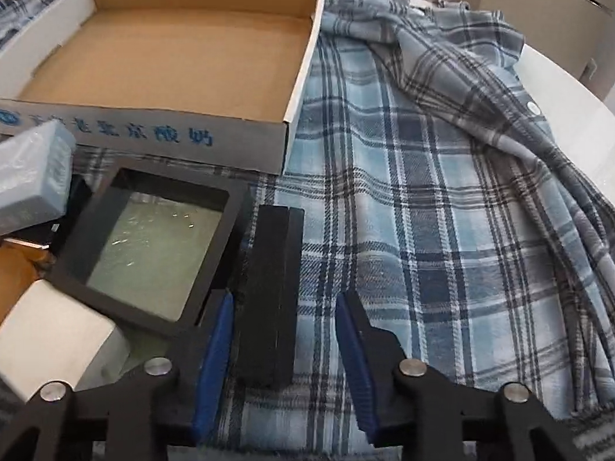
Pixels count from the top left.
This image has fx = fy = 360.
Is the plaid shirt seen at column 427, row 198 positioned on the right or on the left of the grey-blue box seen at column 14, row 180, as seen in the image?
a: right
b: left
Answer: a
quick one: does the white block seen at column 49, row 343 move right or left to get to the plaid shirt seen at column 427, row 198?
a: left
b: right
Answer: b
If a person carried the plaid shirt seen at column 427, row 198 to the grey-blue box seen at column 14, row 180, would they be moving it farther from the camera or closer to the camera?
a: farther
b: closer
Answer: b
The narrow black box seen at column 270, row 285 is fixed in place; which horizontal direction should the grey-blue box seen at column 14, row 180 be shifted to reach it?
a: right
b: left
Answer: a
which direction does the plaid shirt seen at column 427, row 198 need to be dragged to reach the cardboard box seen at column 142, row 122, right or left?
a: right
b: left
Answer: b
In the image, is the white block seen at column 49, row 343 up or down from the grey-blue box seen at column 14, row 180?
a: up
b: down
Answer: b
